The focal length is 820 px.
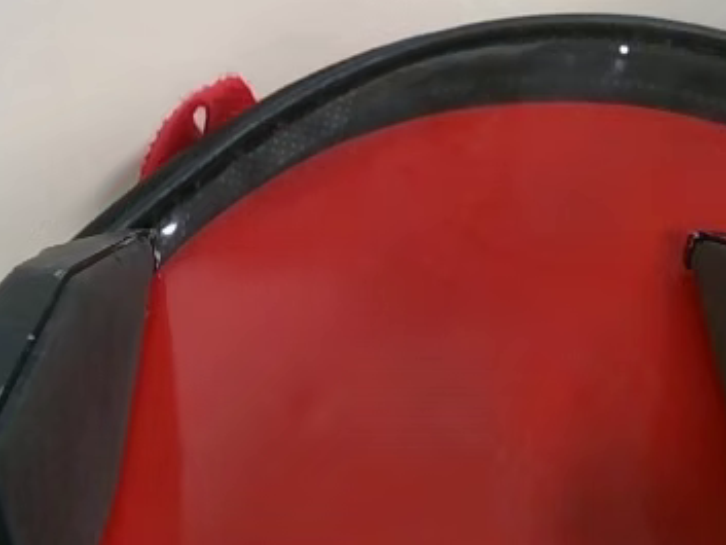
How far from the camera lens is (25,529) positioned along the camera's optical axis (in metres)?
0.07

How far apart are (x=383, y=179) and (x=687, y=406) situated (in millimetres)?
47

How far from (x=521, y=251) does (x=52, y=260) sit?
0.190 ft

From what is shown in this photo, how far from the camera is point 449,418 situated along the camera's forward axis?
3.81 inches

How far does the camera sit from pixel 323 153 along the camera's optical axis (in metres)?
0.11

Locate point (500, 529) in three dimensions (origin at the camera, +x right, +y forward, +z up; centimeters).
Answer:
(1.5, 9.3, -2.8)

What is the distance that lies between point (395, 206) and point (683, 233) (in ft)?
0.13

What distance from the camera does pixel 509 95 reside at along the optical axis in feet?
0.40

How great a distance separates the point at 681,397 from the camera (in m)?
0.10

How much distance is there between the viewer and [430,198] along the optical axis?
110 millimetres

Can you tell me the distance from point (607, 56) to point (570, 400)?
57 millimetres

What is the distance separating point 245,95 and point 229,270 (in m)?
0.04

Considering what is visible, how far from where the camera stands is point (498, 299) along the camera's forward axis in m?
0.10

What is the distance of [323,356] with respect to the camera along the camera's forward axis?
9.8 cm

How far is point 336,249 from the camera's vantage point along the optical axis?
105 millimetres

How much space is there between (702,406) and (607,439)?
0.48 inches

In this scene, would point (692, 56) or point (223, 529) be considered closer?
point (223, 529)

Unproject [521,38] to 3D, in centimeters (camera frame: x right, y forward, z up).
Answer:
(2.5, 12.5, 3.7)

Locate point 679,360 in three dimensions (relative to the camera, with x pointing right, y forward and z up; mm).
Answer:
(39, 102, -11)
